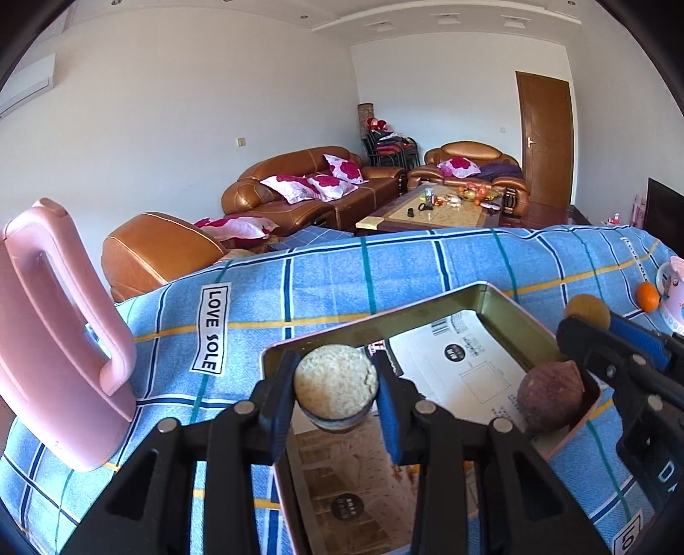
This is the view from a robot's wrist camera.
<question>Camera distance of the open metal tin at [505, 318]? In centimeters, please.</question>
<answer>I'd say 19cm.</answer>
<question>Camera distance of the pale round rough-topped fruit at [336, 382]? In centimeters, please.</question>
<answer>I'd say 10cm.</answer>
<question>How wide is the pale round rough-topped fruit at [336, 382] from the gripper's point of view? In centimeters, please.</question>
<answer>I'd estimate 3cm.</answer>
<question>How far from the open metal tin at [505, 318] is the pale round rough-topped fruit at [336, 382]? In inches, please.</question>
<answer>Roughly 7in.</answer>
